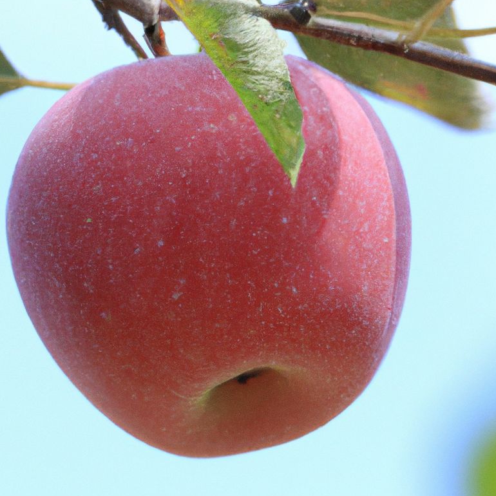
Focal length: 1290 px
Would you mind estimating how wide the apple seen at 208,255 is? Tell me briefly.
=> Looks like 3.0 inches.
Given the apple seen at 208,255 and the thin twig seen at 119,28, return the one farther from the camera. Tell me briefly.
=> The more distant is the thin twig.
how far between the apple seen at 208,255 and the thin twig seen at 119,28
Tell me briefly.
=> Somewhere around 2.4 inches.
